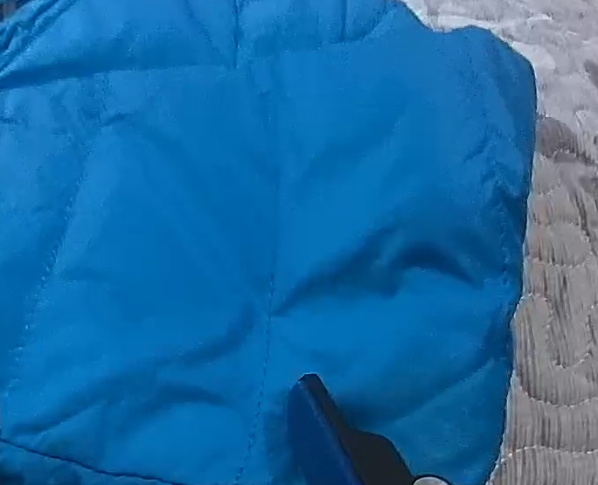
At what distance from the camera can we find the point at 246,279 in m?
0.14

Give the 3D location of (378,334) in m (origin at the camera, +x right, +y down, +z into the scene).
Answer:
(0.020, 0.021, 0.126)

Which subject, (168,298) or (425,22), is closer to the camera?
(168,298)

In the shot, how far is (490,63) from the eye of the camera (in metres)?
0.16

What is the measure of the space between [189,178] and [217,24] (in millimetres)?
82

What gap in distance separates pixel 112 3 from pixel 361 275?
0.17m

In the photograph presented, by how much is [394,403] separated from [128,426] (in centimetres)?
6.2

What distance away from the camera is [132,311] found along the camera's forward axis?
134 millimetres

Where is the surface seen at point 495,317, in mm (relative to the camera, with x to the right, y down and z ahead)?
(49, 18, 126)

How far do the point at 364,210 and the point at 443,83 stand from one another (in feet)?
0.17

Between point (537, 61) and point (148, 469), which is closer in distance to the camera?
point (148, 469)

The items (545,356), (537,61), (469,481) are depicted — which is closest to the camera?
(469,481)

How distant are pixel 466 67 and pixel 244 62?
0.08m

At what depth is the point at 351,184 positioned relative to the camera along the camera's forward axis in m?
0.15

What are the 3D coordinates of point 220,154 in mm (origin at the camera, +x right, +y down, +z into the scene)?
(-23, -27, 160)

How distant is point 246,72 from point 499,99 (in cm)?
8.6

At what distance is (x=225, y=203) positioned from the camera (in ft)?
0.50

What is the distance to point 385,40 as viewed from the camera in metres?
0.18

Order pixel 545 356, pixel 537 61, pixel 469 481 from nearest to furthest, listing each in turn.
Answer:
1. pixel 469 481
2. pixel 545 356
3. pixel 537 61

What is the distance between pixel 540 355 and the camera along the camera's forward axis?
157 millimetres

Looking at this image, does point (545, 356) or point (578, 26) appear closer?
point (545, 356)

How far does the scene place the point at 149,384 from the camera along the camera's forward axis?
0.12m

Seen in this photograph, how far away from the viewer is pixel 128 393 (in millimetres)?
122
